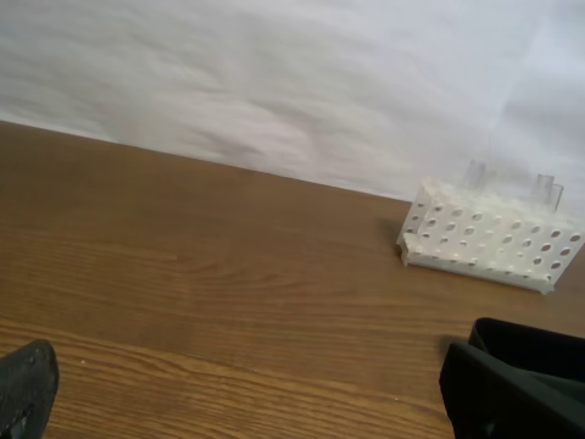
[request] How far from the surface at (74, 39) is the surface at (299, 38)? Answer in cm.
[reply] About 32.2 cm
[request] I'm trying to figure out how much farther back the surface at (517, 161) is than the surface at (310, 215). Any idea? Answer in cm.
[reply] About 8.5 cm
[request] the depth at the surface at (299, 38)? Answer in cm.
[reply] About 54.0 cm
[request] Is the surface at (43, 88) less than 100 cm from the camera?
[reply] Yes
[request] How much is the distance from the surface at (395, 294) to the surface at (517, 161)? Answer in cm.
[reply] About 34.2 cm
[request] How far back from the lens is the surface at (255, 249)? Answer in cm.
[reply] About 44.7 cm
[request] is the surface at (395, 294) behind the surface at (74, 39) depth-wise
[reply] No
[request] Based on this photo, what's the distance between the surface at (255, 249) and the surface at (43, 88)? Answer in cm.
[reply] About 43.6 cm
